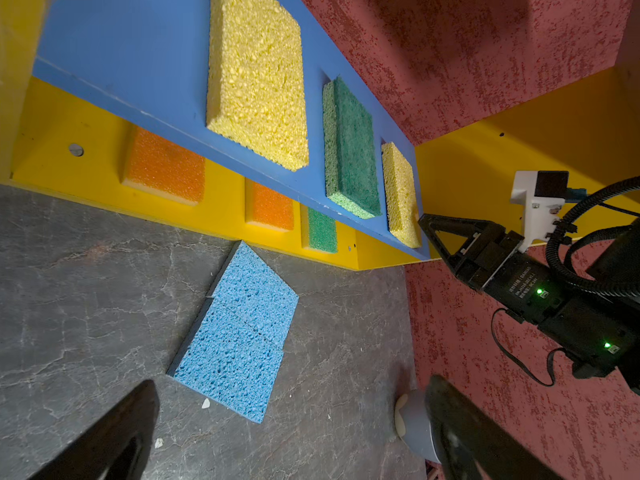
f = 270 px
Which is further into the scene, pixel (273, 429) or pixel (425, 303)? Pixel (425, 303).
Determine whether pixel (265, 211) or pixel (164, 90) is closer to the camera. Pixel (164, 90).
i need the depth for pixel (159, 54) 13.1 cm.
